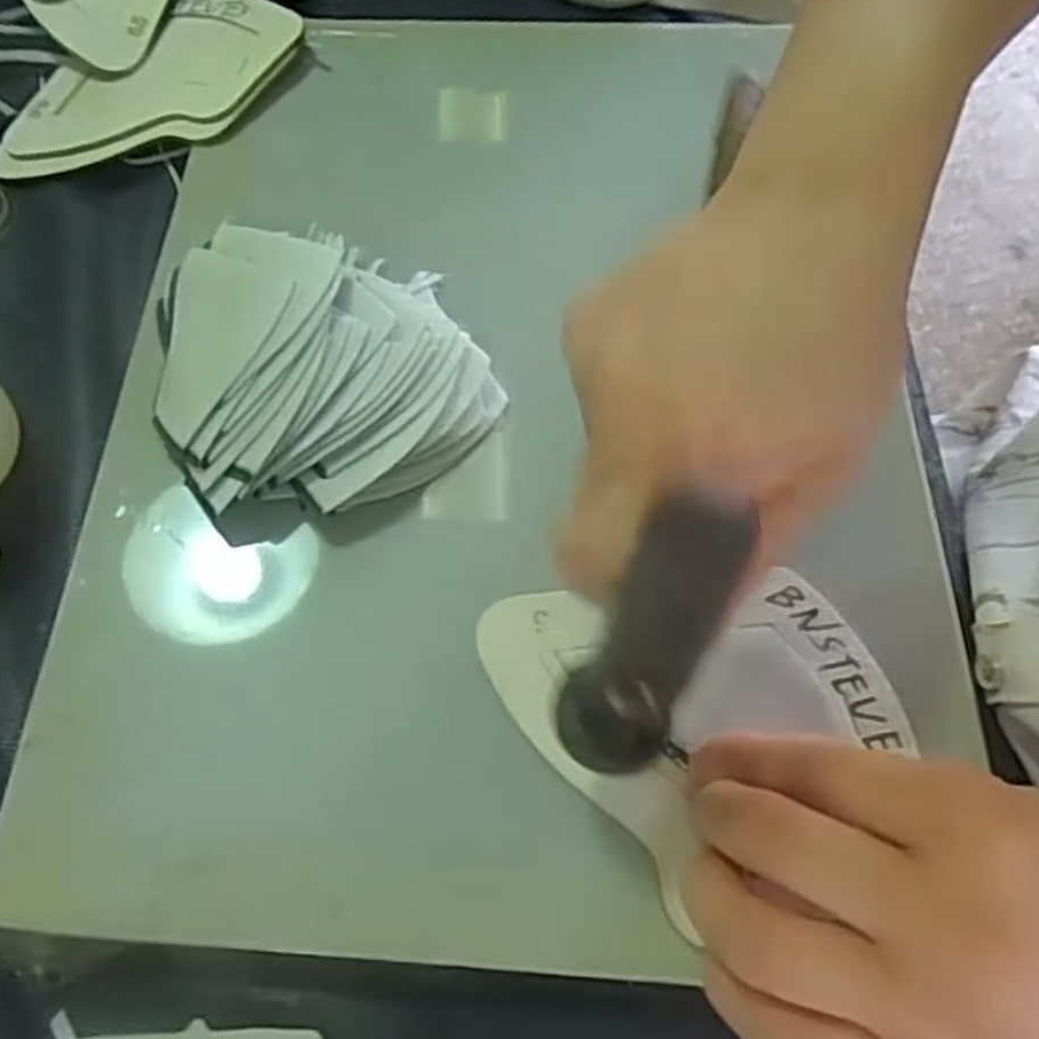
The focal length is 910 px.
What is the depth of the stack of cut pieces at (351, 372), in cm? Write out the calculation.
Endpoints: (156, 396), (508, 396)
Physical span ≈ 12.8 cm
Span in the image = 508 − 156 = 352 px
Depth = focal length × physical span ÷ span in the image = 910 × 12.8 ÷ 352 = 33.1 cm
